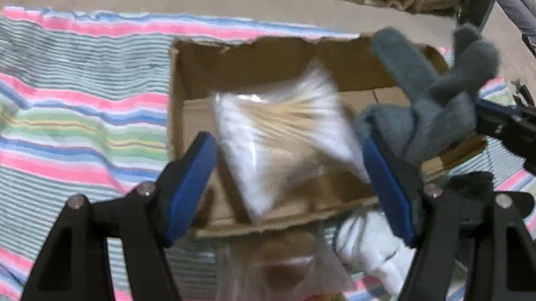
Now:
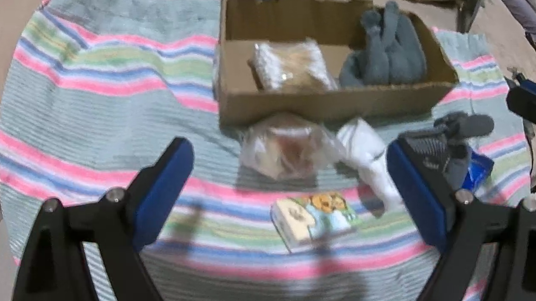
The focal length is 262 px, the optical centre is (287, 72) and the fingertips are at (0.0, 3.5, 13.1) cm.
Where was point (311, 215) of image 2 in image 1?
out of view
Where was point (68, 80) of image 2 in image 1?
[8, 157]
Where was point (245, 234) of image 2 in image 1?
out of view
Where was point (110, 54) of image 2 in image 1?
[48, 123]
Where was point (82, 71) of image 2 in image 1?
[21, 145]
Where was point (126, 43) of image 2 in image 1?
[65, 105]
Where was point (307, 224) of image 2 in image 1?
out of view
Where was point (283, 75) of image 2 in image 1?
[264, 155]
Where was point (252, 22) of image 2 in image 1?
[218, 71]
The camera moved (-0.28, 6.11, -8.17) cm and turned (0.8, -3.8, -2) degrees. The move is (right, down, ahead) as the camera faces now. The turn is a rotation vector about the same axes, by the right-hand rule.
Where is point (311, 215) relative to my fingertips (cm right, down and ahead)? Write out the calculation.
In image 1: out of view, so can't triangulate
Estimated depth ≈ 18.2 cm
Right of the camera ≈ 1.9 cm
Down from the camera ≈ 11.2 cm
From the fingertips = (right, down, depth) − fingertips = (1.9, 11.2, 18.2) − (0.0, 3.5, 13.1) = (1.9, 7.7, 5.1) cm
Between the fingers? no
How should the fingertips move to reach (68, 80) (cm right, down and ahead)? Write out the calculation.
In image 1: (8, 157)
Lens distortion: too large to triangulate
Estimated depth ≈ 21.8 cm
Right of the camera ≈ -24.8 cm
Down from the camera ≈ 0.9 cm
From the fingertips = (right, down, depth) − fingertips = (-24.8, 0.9, 21.8) − (0.0, 3.5, 13.1) = (-24.8, -2.6, 8.7) cm
Between the fingers? no
